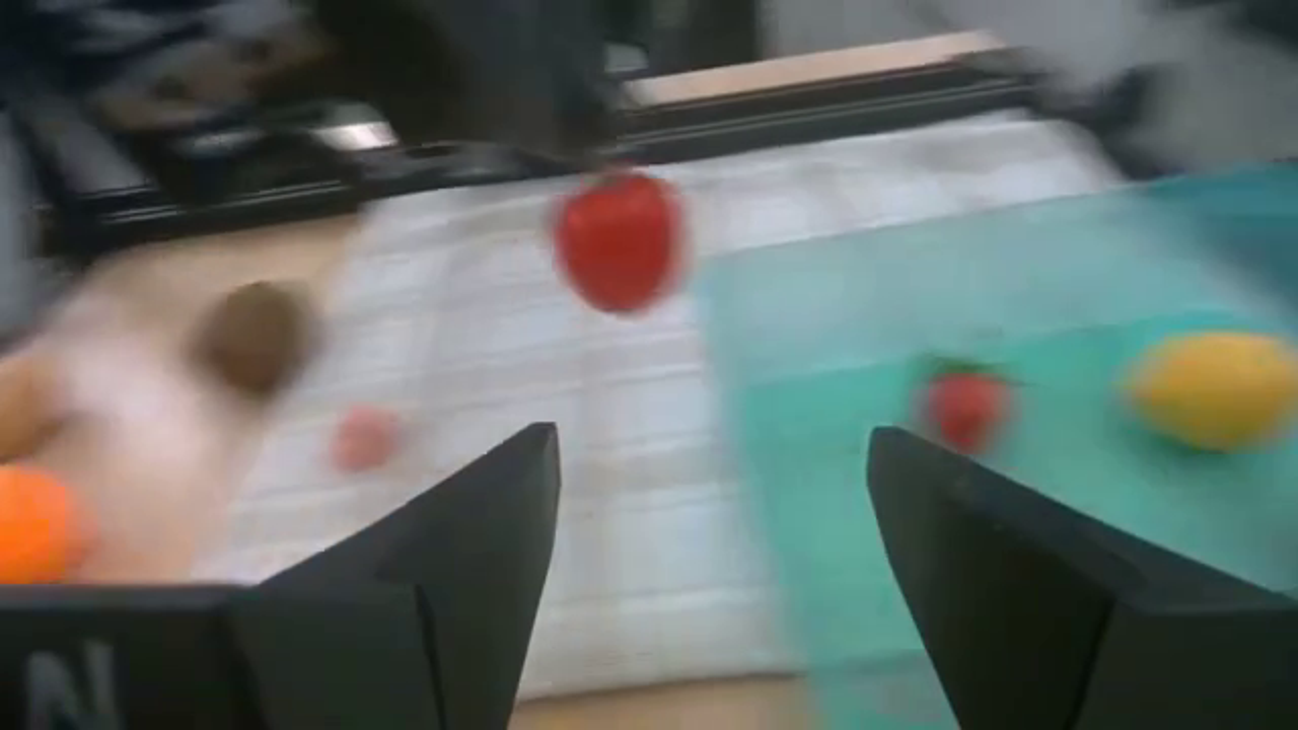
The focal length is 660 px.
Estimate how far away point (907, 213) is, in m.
0.40
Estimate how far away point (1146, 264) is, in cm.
30.2
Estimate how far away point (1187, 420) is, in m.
0.24
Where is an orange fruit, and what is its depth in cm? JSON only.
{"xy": [43, 538], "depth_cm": 26.9}
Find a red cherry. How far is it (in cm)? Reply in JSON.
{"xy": [619, 254], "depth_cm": 11.2}
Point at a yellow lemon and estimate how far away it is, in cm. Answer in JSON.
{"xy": [1213, 378], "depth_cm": 23.1}
